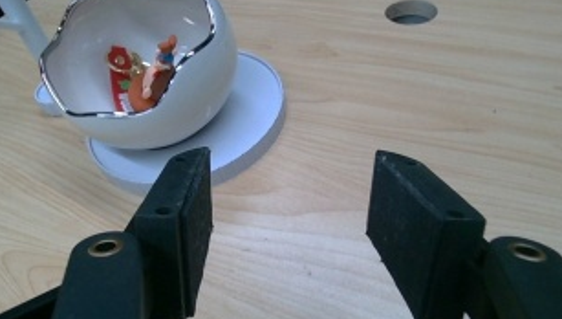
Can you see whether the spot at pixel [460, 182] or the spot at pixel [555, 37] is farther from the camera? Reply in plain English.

Given the spot at pixel [460, 182] and the spot at pixel [555, 37], the farther one from the lens is the spot at pixel [555, 37].

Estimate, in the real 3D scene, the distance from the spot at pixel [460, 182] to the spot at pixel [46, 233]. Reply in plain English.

Straight-line distance, the spot at pixel [460, 182] to the spot at pixel [46, 233]: 11.4 inches.

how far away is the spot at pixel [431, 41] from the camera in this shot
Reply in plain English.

From the look of it, the spot at pixel [431, 41] is 14.6 inches from the camera.

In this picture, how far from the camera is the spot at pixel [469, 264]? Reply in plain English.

From the lens, the spot at pixel [469, 264] is about 3.0 inches away.

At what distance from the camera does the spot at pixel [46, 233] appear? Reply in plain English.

The distance from the camera to the spot at pixel [46, 233] is 10.9 inches.

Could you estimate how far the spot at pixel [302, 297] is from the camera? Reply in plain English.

The camera's distance to the spot at pixel [302, 297] comes out to 8.8 inches.

